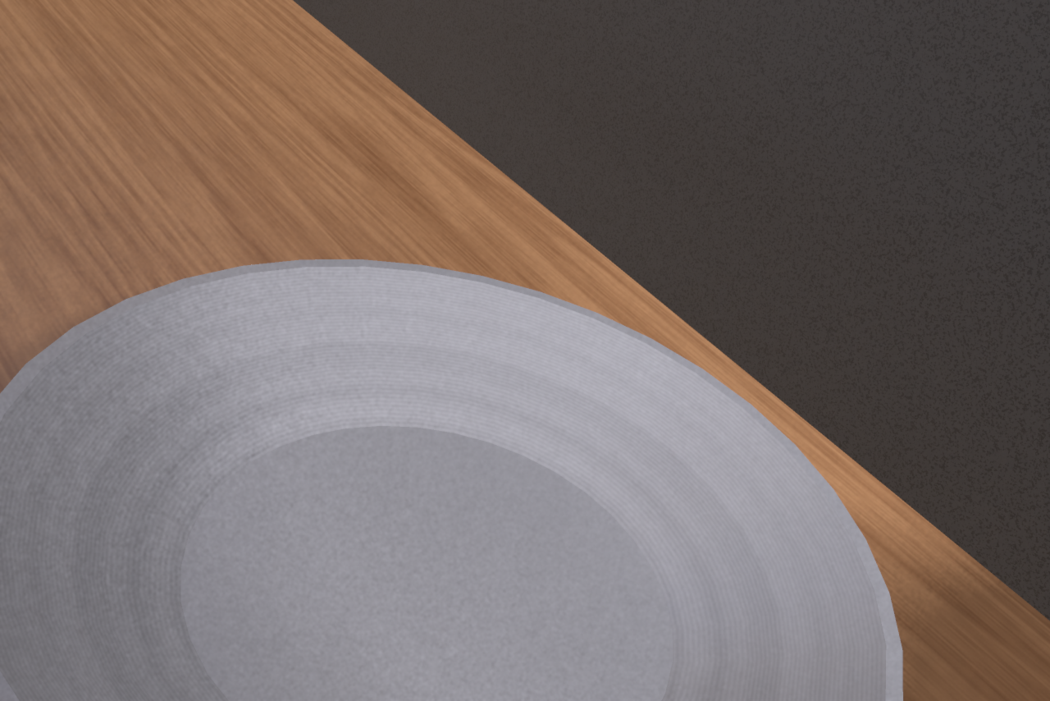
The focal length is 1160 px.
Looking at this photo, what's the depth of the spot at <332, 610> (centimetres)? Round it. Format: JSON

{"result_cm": 20}

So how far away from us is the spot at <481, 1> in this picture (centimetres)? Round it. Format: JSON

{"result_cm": 79}

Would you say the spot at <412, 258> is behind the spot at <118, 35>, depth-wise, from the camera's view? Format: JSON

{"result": false}

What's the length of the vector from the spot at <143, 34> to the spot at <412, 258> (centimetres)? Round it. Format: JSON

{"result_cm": 15}

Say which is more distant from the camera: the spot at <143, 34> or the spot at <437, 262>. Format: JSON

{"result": "spot at <143, 34>"}

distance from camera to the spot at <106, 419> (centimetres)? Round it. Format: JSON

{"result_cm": 21}

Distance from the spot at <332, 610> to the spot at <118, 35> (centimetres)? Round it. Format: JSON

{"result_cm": 26}

